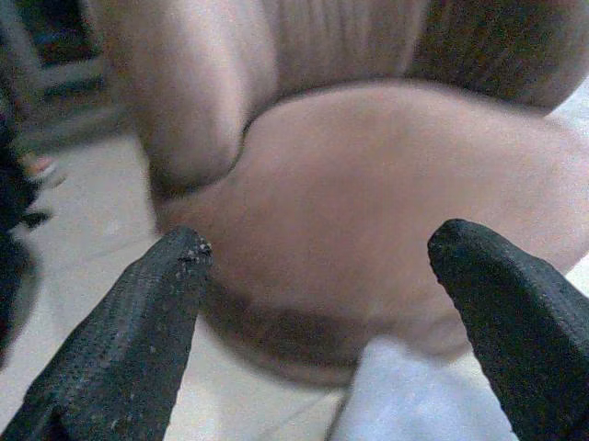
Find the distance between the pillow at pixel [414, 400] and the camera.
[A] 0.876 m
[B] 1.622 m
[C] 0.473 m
[C] 0.473 m
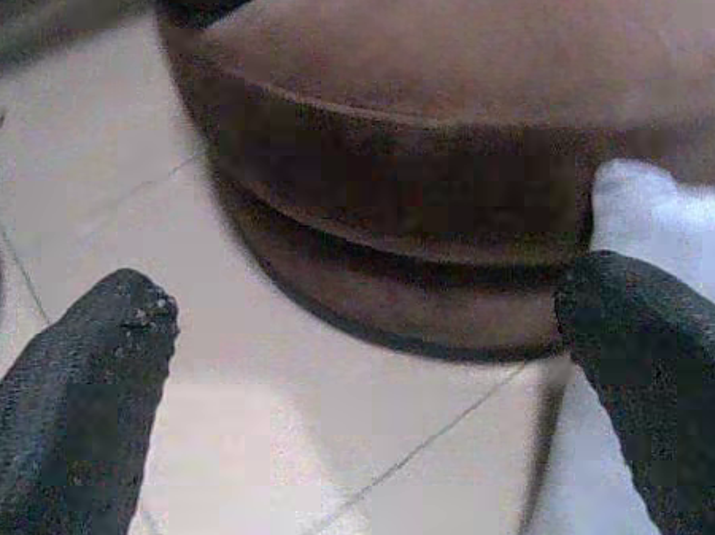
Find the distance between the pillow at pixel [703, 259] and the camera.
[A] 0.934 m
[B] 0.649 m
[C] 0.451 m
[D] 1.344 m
[C] 0.451 m
